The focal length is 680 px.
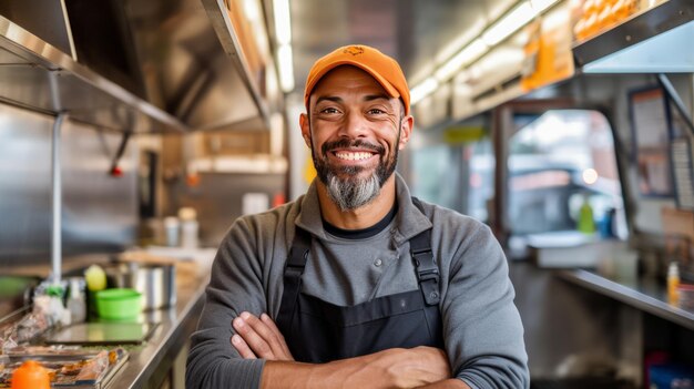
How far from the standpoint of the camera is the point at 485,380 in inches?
65.8

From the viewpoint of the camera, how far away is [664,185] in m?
4.08

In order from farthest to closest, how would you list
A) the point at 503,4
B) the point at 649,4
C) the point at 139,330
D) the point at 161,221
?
1. the point at 161,221
2. the point at 503,4
3. the point at 139,330
4. the point at 649,4

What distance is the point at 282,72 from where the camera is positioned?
619 centimetres

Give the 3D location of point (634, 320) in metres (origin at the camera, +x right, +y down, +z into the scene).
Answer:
(1.88, 0.82, 4.45)

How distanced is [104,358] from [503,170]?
11.4 feet

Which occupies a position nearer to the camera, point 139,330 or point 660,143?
point 139,330

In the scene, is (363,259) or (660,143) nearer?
(363,259)

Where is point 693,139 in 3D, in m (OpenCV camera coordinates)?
(1.85, -0.30, 3.63)

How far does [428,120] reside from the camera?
7.40m

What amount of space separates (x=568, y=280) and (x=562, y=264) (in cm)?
13

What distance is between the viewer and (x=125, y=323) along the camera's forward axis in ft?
8.56

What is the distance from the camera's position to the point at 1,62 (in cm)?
166

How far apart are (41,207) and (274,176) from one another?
3580 millimetres

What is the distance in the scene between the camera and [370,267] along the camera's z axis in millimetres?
1854

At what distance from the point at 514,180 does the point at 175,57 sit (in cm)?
388

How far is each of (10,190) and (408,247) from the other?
1.56 m

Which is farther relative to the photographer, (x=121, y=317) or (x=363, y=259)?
(x=121, y=317)

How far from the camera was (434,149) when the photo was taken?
8164 millimetres

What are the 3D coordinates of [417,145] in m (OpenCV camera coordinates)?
(0.88, -0.61, 8.54)

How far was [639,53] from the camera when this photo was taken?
2586mm

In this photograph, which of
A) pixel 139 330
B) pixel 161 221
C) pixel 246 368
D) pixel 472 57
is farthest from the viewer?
pixel 161 221

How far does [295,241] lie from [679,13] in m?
1.28
